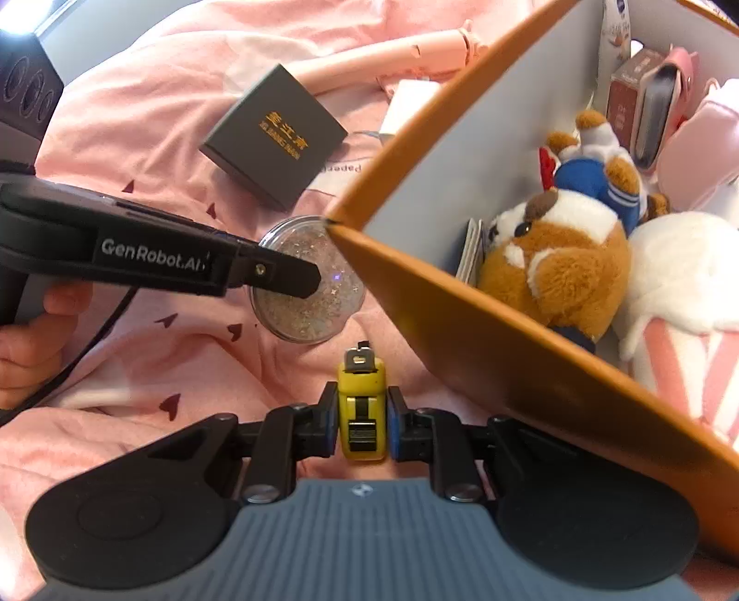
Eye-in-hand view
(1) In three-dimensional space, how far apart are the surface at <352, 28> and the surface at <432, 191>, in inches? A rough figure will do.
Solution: 10 in
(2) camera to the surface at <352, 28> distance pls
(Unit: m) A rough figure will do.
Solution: 0.23 m
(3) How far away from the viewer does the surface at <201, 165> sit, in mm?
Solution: 218 mm
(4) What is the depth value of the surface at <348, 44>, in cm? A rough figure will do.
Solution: 24 cm
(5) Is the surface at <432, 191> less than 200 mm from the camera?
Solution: yes
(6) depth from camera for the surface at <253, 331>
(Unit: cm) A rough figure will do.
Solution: 21 cm
